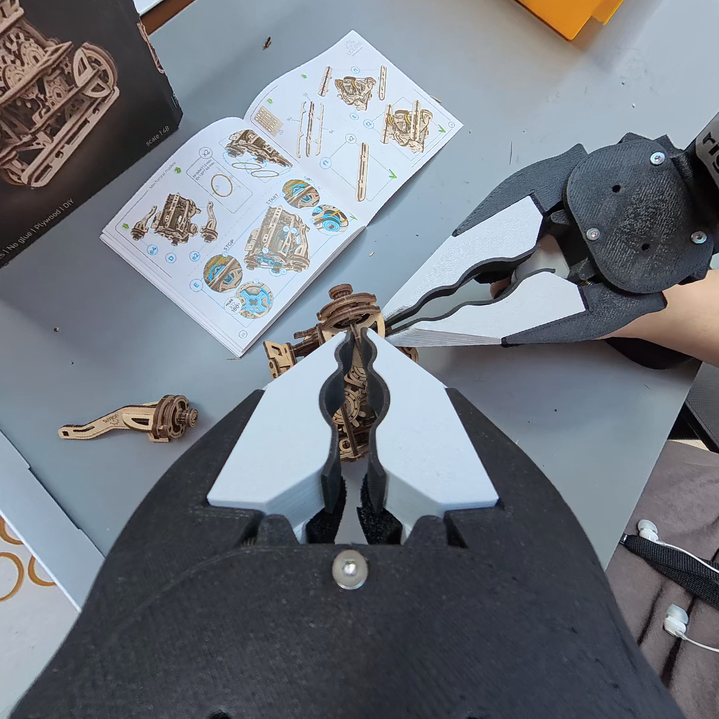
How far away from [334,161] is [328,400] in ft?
0.804

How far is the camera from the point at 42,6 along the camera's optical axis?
15.1 centimetres

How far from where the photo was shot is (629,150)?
0.459ft

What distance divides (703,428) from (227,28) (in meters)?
0.728

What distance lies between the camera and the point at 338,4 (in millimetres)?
294

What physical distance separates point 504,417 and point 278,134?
12.16 inches

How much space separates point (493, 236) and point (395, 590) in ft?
0.515

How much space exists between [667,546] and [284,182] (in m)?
0.442

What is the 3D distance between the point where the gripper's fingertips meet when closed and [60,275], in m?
0.236

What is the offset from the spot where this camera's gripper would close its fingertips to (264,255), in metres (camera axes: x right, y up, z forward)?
(-0.074, 0.067, 0.083)

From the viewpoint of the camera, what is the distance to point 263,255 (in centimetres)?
23.5

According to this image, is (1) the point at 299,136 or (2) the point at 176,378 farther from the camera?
(1) the point at 299,136

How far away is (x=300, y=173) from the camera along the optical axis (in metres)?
0.253

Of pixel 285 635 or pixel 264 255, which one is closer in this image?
pixel 285 635

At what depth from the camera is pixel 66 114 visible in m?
0.187

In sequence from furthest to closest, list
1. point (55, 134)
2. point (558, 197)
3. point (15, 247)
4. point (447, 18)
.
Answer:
1. point (447, 18)
2. point (15, 247)
3. point (55, 134)
4. point (558, 197)

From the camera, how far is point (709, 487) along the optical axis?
0.937ft

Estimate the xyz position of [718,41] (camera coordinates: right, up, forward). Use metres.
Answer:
(0.430, 0.382, 0.362)

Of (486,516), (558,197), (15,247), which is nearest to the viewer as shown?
(486,516)

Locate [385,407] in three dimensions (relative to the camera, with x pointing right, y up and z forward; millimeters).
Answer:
(8, -14, 90)

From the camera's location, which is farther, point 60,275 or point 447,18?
point 447,18

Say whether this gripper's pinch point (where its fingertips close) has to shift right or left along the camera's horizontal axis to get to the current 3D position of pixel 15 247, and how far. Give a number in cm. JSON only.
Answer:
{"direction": "left", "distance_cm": 24.5}

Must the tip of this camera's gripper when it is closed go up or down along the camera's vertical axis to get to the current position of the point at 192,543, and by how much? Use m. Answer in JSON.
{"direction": "down", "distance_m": 0.049}

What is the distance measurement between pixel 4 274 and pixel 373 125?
31.3cm

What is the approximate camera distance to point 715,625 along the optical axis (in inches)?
8.78

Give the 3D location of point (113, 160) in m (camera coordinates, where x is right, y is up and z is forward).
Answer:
(-0.186, 0.150, 0.228)

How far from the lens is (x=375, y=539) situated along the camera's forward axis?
0.223 metres
